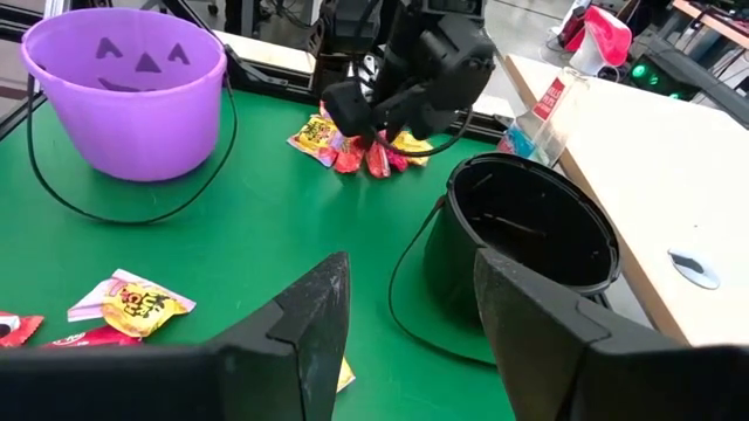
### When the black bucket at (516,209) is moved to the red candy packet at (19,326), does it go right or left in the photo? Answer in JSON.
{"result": "left"}

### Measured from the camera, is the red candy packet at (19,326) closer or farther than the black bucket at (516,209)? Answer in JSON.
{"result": "closer"}

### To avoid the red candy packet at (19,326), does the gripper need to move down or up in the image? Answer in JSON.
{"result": "up"}

